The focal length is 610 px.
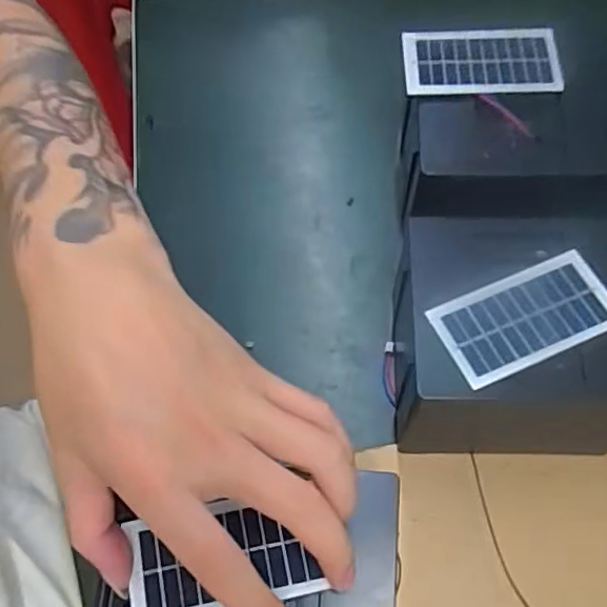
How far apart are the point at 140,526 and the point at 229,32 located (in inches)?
16.62

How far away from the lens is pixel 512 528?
0.34 meters

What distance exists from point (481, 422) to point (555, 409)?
4.2 centimetres

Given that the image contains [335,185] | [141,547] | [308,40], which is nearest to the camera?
[141,547]

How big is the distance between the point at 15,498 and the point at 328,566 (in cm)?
34.4

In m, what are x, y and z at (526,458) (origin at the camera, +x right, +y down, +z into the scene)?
(0.137, 0.097, 0.357)

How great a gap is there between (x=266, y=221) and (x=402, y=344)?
13.7cm

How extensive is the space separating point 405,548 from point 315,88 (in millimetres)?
357

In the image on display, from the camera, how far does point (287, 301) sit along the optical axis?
0.43m

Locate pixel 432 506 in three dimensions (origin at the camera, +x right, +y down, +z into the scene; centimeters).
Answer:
(7.8, 12.4, 34.4)

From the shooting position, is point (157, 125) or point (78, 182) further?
point (157, 125)

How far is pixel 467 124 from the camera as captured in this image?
15.85 inches

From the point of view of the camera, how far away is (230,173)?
1.578ft

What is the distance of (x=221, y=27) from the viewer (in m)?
0.56

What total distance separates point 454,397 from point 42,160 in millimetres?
215

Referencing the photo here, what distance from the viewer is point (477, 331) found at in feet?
1.05

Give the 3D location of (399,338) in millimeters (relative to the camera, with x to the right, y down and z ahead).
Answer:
(63, 28, 401)

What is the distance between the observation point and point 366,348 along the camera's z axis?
1.330ft

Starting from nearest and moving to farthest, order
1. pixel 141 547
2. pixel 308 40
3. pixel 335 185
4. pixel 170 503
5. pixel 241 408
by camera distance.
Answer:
1. pixel 170 503
2. pixel 241 408
3. pixel 141 547
4. pixel 335 185
5. pixel 308 40

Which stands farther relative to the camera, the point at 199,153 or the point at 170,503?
the point at 199,153

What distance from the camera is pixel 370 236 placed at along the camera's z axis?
44.4cm

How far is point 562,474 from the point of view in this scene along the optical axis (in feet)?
1.17

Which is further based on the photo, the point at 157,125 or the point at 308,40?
the point at 308,40
